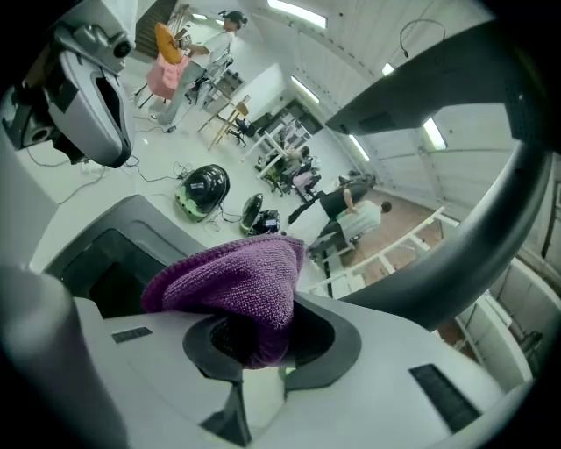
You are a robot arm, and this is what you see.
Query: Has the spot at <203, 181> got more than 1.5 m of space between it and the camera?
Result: No
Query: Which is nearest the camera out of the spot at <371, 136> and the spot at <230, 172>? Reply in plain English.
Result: The spot at <230, 172> is nearer the lens.
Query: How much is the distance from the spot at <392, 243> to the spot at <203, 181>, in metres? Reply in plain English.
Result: 2.96 m
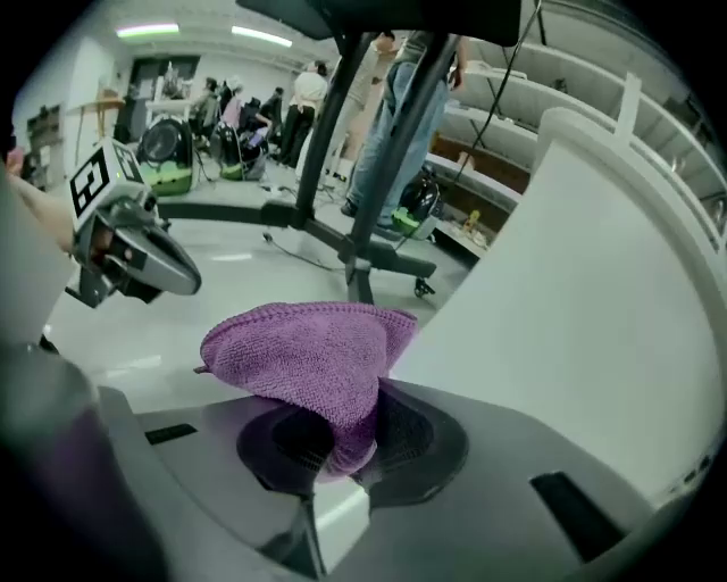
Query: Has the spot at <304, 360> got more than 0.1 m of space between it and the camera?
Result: No
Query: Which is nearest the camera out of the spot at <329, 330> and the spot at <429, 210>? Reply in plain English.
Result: The spot at <329, 330> is nearer the lens.
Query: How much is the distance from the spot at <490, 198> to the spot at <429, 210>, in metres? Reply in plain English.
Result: 0.85 m
